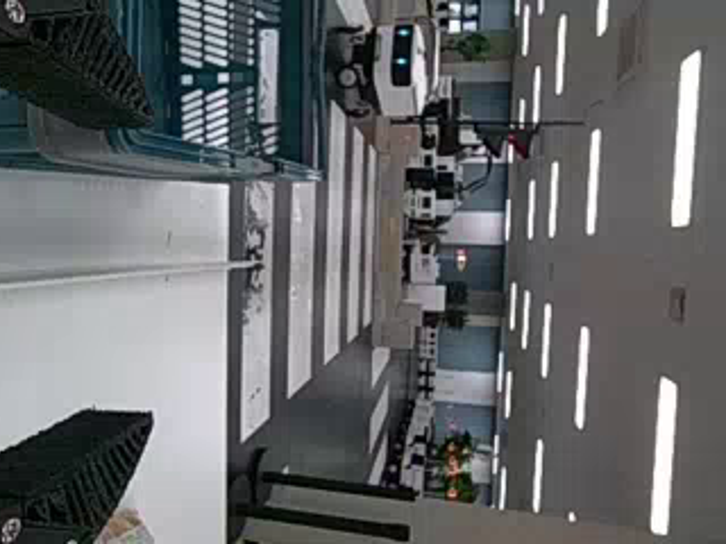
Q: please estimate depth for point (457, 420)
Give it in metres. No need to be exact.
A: 14.7 metres
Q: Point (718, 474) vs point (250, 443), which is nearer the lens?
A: point (250, 443)
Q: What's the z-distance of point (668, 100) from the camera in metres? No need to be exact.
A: 4.1 metres
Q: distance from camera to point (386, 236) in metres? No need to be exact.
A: 7.2 metres
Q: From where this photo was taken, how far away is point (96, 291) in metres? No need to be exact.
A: 0.4 metres
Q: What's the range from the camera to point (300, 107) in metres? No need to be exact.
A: 0.5 metres
